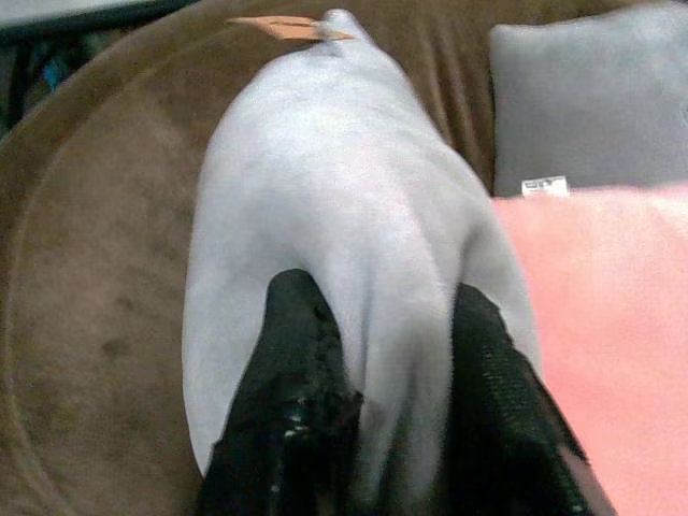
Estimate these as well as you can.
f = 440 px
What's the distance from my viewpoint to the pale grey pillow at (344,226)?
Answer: ~7.5 cm
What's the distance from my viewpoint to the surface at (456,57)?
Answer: ~44.2 cm
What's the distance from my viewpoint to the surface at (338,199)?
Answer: ~8.0 cm
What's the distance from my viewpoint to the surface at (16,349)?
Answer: ~31.9 cm
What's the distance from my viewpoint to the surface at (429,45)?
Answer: ~45.0 cm
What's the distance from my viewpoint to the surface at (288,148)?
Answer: ~10.5 cm
